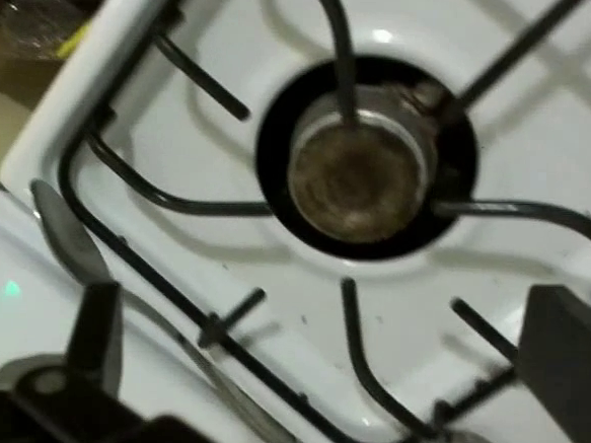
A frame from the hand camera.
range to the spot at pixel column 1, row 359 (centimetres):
33.4
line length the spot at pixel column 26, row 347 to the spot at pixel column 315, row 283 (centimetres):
14.9
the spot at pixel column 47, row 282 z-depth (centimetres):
37.2
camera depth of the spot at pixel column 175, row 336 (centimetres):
39.2
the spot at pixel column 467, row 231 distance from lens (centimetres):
35.9
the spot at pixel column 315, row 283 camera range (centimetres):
38.8
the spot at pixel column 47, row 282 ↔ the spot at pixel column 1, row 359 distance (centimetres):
5.2
